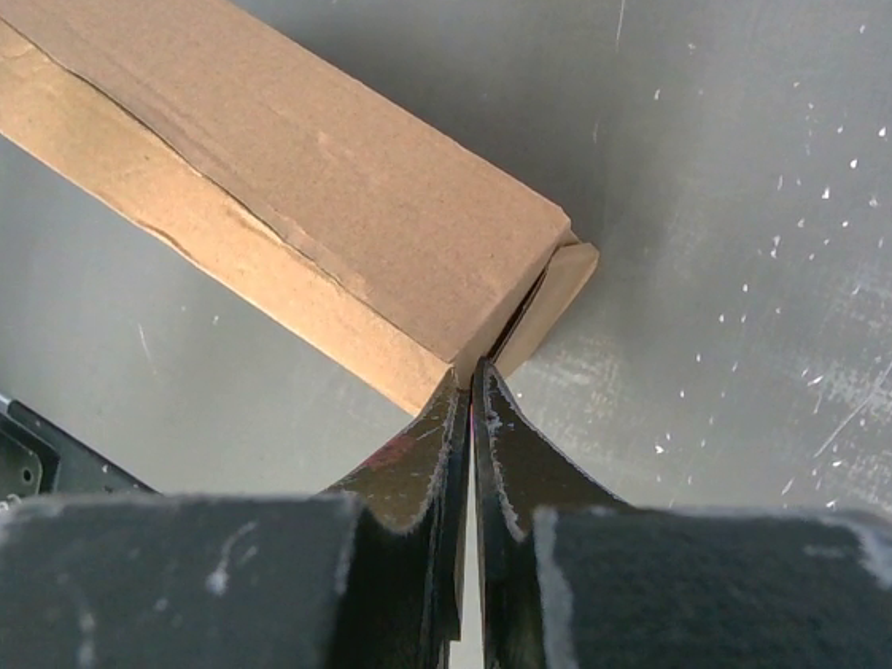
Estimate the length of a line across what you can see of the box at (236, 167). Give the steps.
True size ≈ 6.2 cm
Endpoints: (182, 254), (309, 54)
Apparent size = √((309 − 182)² + (254 − 54)²) = 237 px
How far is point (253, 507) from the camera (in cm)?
3.3
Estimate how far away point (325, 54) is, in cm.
26.2
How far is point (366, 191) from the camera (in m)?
0.147
